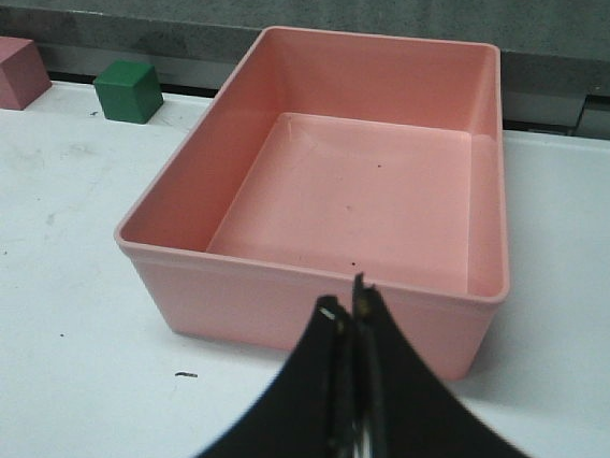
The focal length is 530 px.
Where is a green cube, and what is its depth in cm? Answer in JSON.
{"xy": [127, 88], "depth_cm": 56.9}
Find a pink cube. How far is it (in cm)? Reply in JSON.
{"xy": [25, 81], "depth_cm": 61.6}
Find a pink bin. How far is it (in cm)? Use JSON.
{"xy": [345, 156], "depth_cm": 54.4}
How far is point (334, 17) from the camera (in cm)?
57.7
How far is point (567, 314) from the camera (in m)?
0.405
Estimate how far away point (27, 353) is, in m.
0.383
